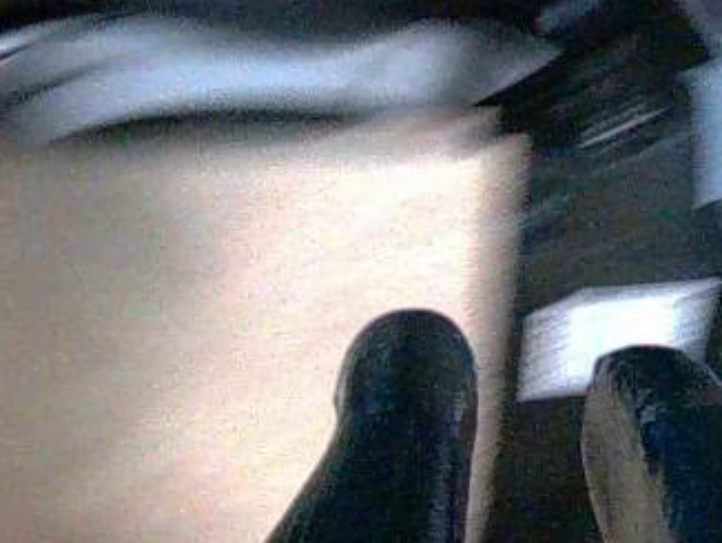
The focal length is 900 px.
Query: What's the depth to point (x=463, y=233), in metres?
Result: I'd estimate 0.349 metres.
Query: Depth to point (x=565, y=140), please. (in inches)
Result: It's about 13.6 inches away.
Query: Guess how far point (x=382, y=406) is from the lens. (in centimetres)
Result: 8.0 centimetres, roughly.
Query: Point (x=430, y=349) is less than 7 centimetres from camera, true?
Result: no
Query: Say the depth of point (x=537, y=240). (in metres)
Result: Estimated at 0.349 metres.
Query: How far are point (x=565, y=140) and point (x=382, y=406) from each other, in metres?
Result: It's about 0.284 metres.
